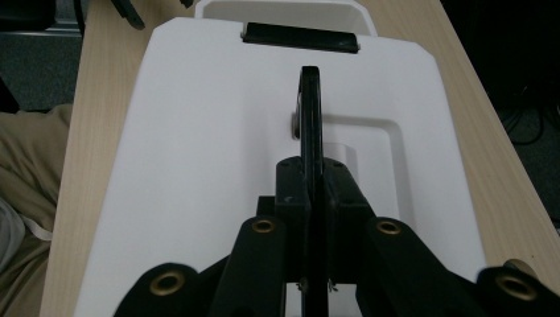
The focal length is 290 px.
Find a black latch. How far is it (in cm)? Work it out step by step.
Pixel: (301, 37)
Opposite edges: (243, 32), (356, 43)
Span in pixels = sqrt((356 - 243)^2 + (43 - 32)^2) = 114 px
Physical span ≈ 6.6 cm
Distance = focal length * physical span / span in pixels = 290 * 6.6 / 114 = 16.8 cm
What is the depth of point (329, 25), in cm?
33.3
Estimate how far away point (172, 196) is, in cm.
11.1
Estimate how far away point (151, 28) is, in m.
0.419
